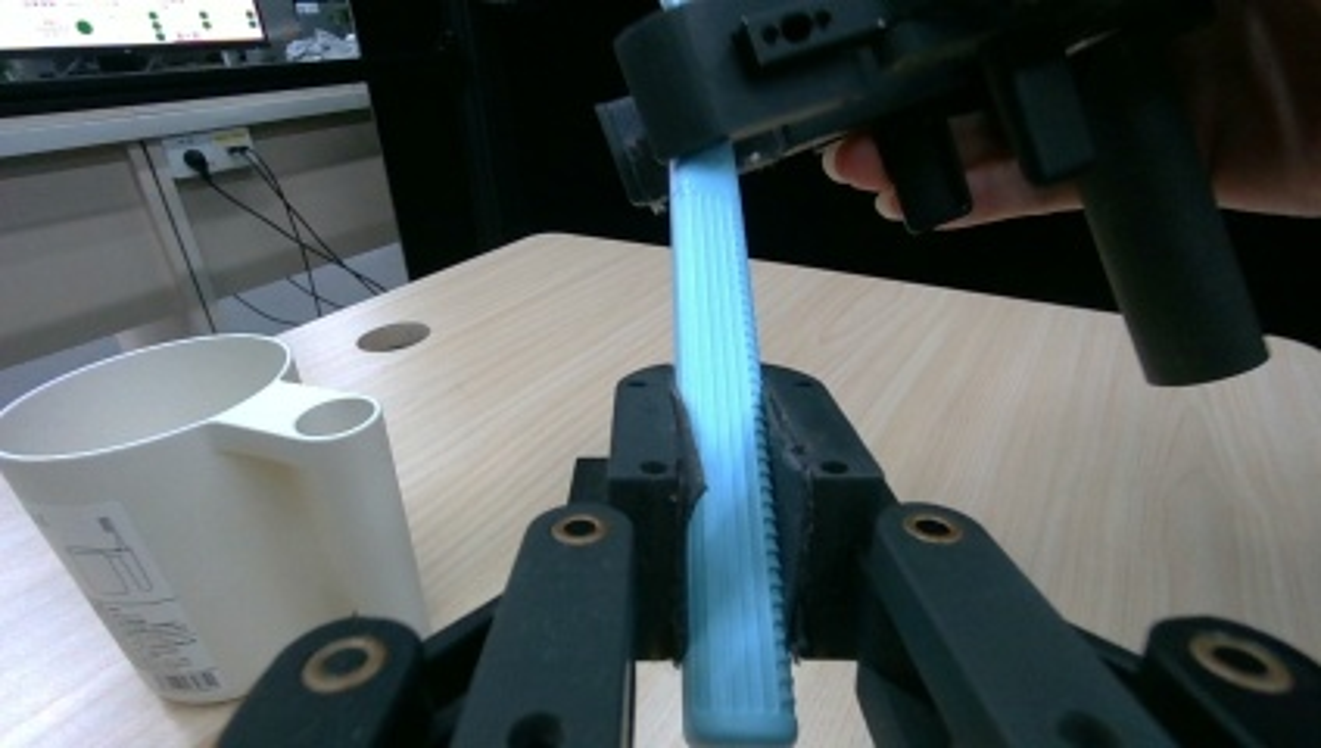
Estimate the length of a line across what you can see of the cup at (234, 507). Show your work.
True span ≈ 9.2 cm
Endpoints: (68, 563), (390, 455)
Span in pixels = √((390 − 68)² + (563 − 455)²) = 340 px
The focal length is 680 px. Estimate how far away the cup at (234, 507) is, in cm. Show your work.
Distance from the camera = focal length × true span ÷ span in pixels = 680 × 9.2 ÷ 340 = 18.4 cm
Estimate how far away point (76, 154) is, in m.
1.222
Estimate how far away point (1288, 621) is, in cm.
22.4
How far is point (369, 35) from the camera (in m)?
1.235
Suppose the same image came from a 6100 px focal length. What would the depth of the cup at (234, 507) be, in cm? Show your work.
Distance from the camera = focal length × true span ÷ span in pixels = 6100 × 9.2 ÷ 340 = 165.1 cm
